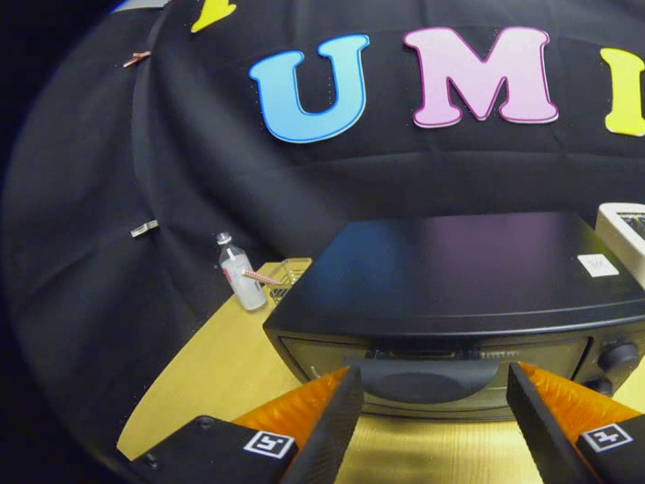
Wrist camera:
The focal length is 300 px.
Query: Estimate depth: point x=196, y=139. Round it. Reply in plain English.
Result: The depth of point x=196, y=139 is 31 inches.
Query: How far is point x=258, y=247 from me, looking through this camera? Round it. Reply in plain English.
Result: Point x=258, y=247 lies at roughly 35 inches from the camera.
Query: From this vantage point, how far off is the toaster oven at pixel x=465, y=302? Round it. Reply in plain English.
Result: The toaster oven at pixel x=465, y=302 lies at roughly 8 inches from the camera.
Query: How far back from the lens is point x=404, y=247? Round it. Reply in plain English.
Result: The distance between the lens and point x=404, y=247 is 12 inches.
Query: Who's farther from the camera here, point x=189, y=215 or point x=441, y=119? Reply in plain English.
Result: When point x=189, y=215 and point x=441, y=119 are compared by camera distance, the farther is point x=189, y=215.
